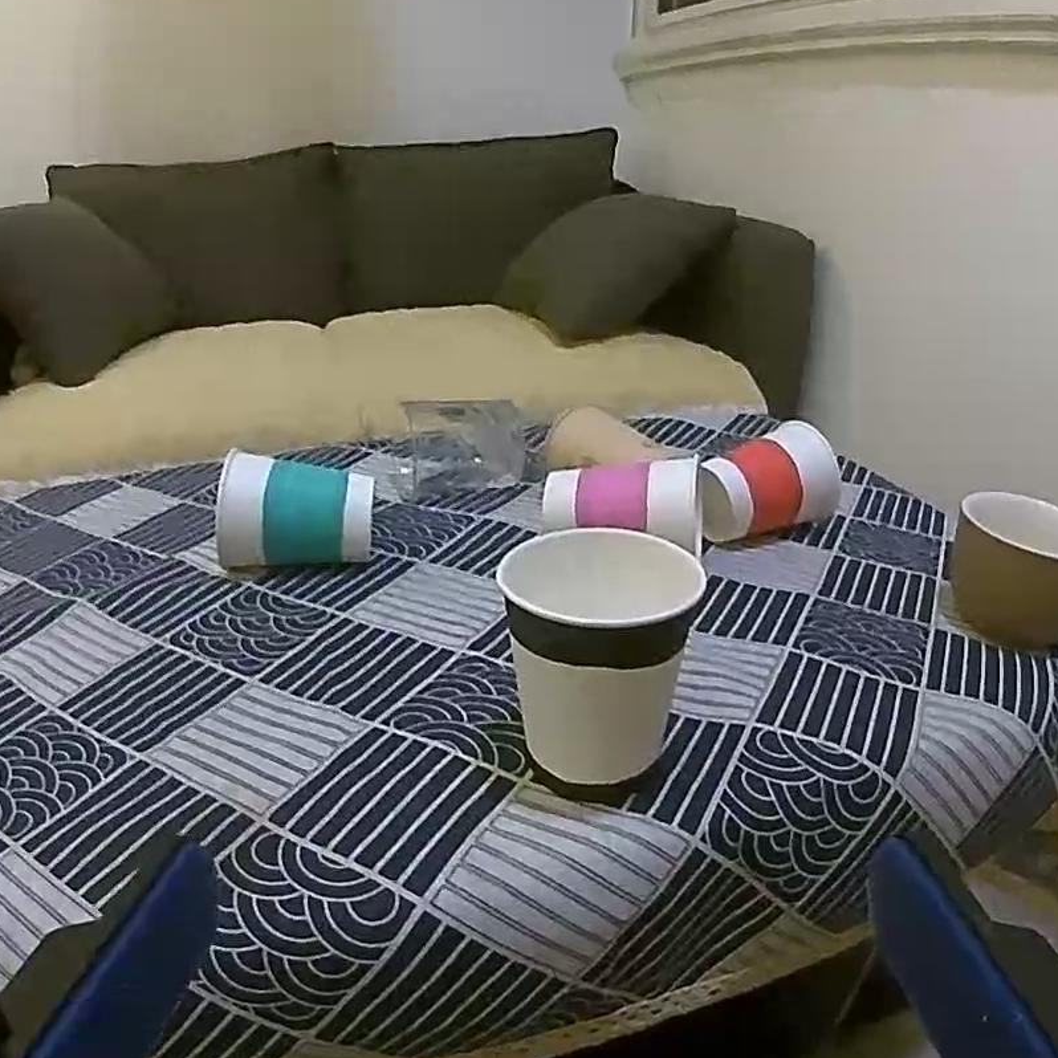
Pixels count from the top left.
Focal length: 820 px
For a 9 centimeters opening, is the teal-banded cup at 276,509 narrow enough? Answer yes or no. Yes.
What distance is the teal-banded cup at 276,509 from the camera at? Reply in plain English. From the viewpoint of this photo, the teal-banded cup at 276,509 is 45.4 centimeters away.
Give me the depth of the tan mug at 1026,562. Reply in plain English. Relative to the camera, the tan mug at 1026,562 sits at a depth of 39.7 centimeters.
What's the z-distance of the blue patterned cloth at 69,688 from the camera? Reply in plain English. From the viewpoint of this photo, the blue patterned cloth at 69,688 is 37.1 centimeters away.
